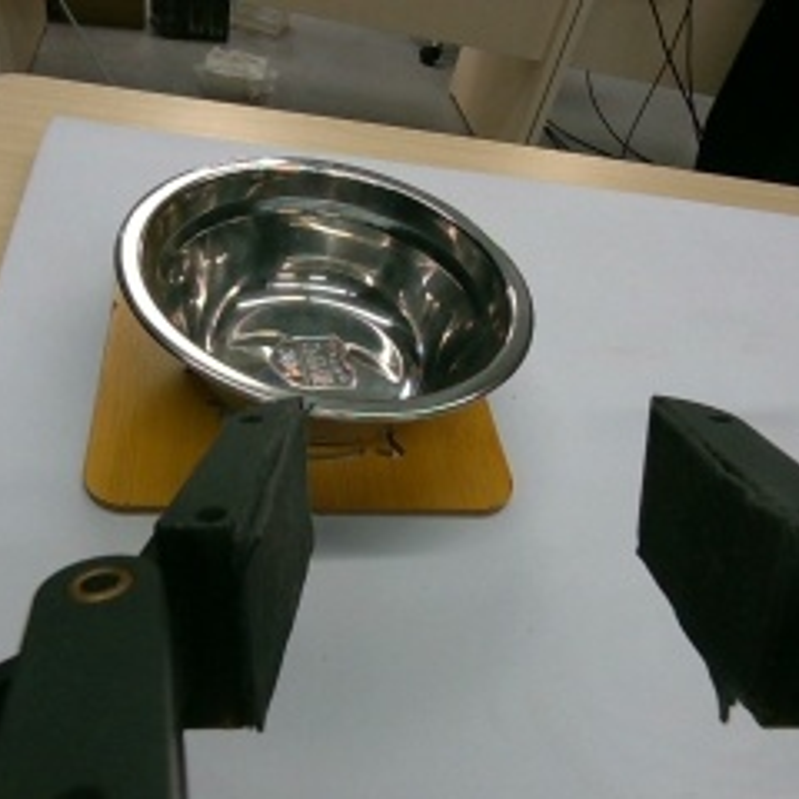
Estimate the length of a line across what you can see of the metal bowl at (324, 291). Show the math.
Real span ≈ 13.4 cm
Edge pixels: (117, 240), (528, 338)
Apparent span = √((528 - 117)² + (338 - 240)²) = 423 px
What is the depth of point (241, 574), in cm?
6.9
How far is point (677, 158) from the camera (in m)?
2.249
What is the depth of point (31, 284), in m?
0.272
